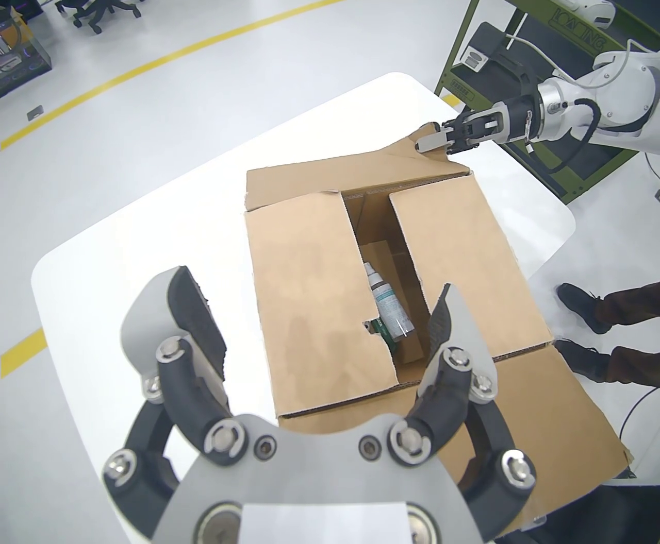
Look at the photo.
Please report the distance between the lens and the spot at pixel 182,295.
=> Around 0.093 meters
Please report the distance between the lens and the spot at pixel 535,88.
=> Around 0.284 meters
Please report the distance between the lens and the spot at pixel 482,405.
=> Around 0.079 meters
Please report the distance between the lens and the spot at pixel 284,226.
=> Around 0.300 meters
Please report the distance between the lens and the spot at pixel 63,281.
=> Around 0.428 meters
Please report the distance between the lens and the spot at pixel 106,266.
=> Around 0.438 meters
